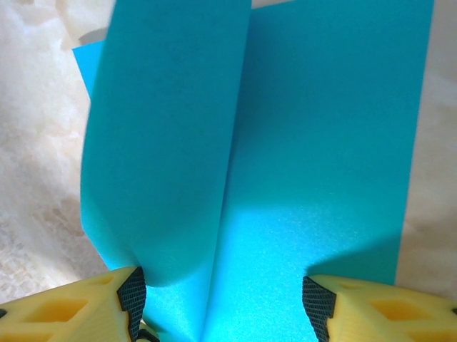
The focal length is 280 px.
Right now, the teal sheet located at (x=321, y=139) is 5.6 cm from the gripper tips.
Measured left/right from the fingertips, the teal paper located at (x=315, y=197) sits 2.2 cm right.
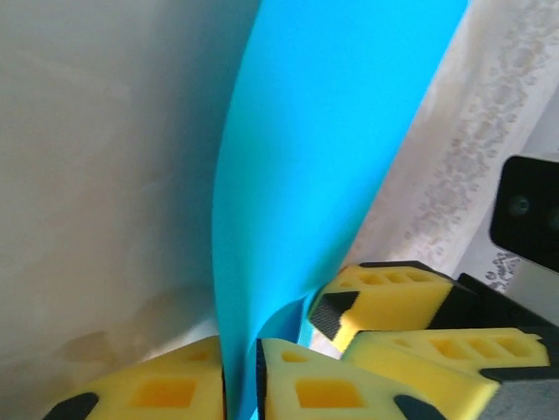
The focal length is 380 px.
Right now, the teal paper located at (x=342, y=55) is 7.7 cm from the gripper tips.
